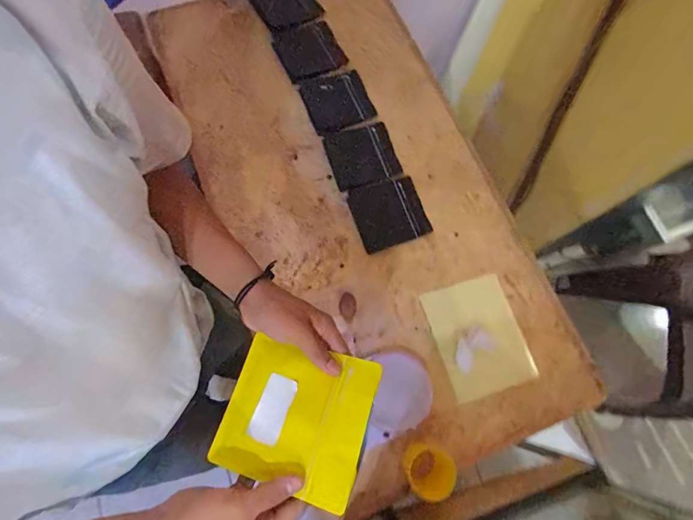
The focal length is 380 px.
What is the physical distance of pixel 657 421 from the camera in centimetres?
129.3

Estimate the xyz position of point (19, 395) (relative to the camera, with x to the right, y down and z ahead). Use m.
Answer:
(-0.195, 0.081, 0.230)

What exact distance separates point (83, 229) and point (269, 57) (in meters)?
0.775

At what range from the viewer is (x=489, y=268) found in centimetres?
77.6

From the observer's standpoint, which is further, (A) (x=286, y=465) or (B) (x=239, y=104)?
(B) (x=239, y=104)

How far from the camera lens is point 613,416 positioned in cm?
136.7

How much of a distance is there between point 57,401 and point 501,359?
65.3 centimetres

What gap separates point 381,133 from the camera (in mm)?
853

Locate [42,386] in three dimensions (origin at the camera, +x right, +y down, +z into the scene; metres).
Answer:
(-0.194, 0.081, 0.245)

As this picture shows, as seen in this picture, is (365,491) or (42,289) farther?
(365,491)

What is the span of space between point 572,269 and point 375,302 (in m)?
1.141

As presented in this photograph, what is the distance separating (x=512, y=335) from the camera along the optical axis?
708 mm

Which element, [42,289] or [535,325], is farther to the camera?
[535,325]

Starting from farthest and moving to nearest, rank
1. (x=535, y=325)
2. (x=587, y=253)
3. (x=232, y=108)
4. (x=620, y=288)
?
1. (x=587, y=253)
2. (x=620, y=288)
3. (x=232, y=108)
4. (x=535, y=325)

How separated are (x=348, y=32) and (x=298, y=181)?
435mm

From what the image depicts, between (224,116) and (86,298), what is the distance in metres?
0.675

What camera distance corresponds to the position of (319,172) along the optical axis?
818 mm

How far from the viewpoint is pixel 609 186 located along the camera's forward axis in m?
1.086

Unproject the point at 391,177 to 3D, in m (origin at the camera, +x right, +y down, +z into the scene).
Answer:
(0.097, -0.177, 0.826)

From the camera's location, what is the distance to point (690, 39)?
757 millimetres

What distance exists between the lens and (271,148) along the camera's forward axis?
0.826 m

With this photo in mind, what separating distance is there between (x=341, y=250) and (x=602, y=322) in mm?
1382

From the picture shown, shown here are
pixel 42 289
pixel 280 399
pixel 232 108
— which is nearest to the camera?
pixel 42 289
